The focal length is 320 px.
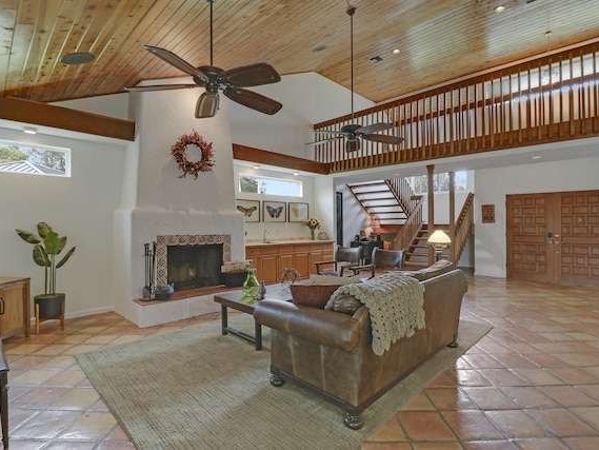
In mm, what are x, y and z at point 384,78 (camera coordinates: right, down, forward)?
(1986, -3410, 7501)

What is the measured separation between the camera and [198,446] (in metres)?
1.87

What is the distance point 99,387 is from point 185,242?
97.9 inches

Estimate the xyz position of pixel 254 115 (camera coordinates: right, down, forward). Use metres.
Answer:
(-1.01, -2.44, 7.17)

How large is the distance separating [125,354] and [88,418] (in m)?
1.11

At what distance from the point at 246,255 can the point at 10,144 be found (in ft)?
12.4

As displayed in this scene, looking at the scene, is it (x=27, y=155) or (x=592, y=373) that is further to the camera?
(x=27, y=155)

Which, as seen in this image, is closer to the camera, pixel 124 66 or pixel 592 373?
pixel 592 373

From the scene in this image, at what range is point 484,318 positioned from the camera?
4.39 m

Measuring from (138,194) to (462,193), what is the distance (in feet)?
26.6

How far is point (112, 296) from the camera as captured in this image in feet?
16.1

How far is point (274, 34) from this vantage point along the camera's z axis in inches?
155

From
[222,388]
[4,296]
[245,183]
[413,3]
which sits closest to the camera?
[222,388]

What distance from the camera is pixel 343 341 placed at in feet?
6.33

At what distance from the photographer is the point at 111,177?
4.88 metres

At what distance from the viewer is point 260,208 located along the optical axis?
720 centimetres

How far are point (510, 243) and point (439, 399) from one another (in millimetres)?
6460

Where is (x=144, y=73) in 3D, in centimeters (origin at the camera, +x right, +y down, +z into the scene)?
(-205, -200, 426)

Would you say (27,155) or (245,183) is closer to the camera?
(27,155)

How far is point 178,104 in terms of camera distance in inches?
190

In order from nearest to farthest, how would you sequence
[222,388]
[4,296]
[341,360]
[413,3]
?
[341,360] → [222,388] → [4,296] → [413,3]

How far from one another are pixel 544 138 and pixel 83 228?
6.99 metres

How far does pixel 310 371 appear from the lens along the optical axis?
2303 mm
